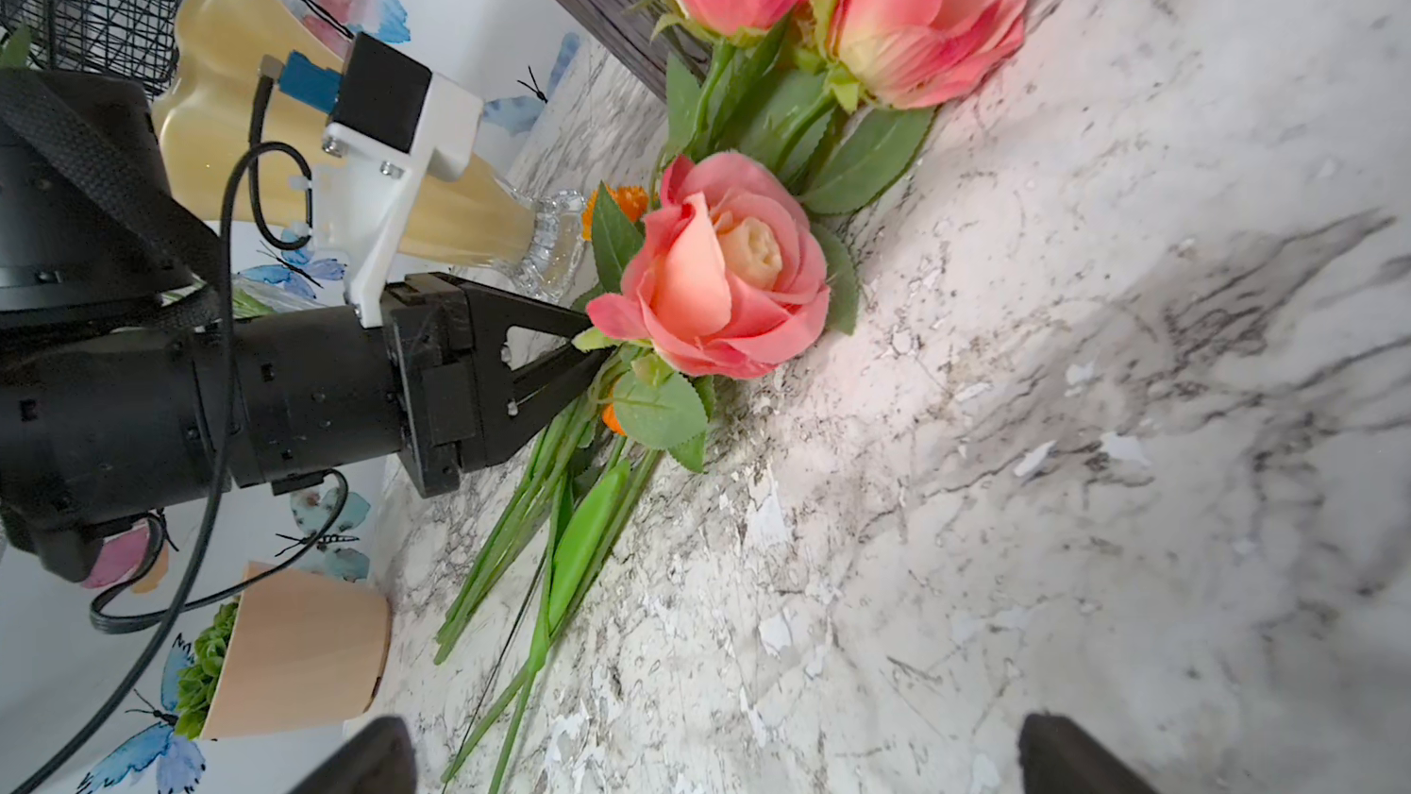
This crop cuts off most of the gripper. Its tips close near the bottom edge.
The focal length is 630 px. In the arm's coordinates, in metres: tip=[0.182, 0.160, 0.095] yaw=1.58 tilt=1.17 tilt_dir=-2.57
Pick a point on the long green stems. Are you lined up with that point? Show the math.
Long green stems: at (511, 529)
Going straight down, the gripper lands at: (1023, 744)
Offset right in the picture ≈ -0.291 m
Offset up in the picture ≈ 0.100 m
Picture right, in the arm's axes = (cos(yaw), sin(yaw)) = (cos(1.58), sin(1.58)) = (-0.009, 1.000)
Picture up, in the arm's axes = (-sin(yaw), cos(yaw)) = (-1.000, -0.009)
Move = offset right · picture right + offset up · picture up = -0.291 · (-0.009, 1.000) + 0.100 · (-1.000, -0.009) = (-0.097, -0.292) m
Target = tip + move = (0.182, 0.160) + (-0.097, -0.292) = (0.085, -0.132) m
Distance to move = √((-0.097)² + (-0.292)²) = 0.308 m
Lined up (within 0.02 m)? 0.308 ≥ 0.02, so no
